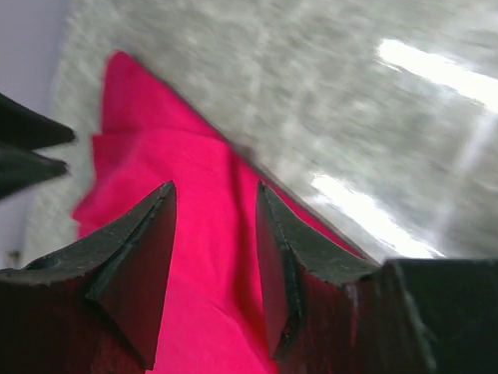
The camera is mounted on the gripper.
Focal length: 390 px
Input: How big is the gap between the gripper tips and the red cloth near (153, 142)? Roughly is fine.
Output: about 17 cm
